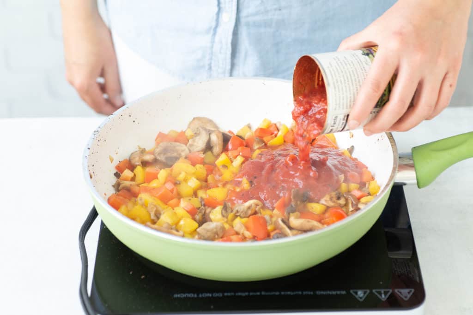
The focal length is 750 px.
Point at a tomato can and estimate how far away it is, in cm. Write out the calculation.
Position in the image: (337, 83)
Opposite edges: (295, 68), (388, 100)
Size in the image = sqrt((388 - 295)^2 + (100 - 68)^2) = 98 px
Actual size ≈ 9.0 cm
Depth = focal length * actual size / size in the image = 750 * 9.0 / 98 = 68.9 cm
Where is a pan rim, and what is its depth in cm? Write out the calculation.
Position in the image: (221, 244)
Opposite edges: (82, 169), (378, 199)
Size in the image = sqrt((378 - 82)^2 + (199 - 169)^2) = 298 px
Actual size ≈ 25.9 cm
Depth = focal length * actual size / size in the image = 750 * 25.9 / 298 = 65.2 cm
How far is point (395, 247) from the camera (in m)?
0.730
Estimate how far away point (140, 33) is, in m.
0.998
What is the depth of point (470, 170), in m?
0.886
